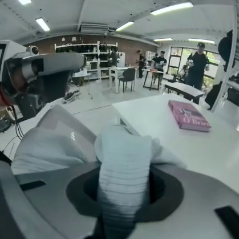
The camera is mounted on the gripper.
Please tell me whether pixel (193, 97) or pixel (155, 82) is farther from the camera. pixel (155, 82)
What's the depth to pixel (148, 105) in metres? 0.48 meters
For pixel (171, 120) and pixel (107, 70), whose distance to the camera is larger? pixel (107, 70)
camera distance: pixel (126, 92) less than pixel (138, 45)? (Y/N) Y
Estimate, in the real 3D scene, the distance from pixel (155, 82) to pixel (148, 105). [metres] 4.03 meters
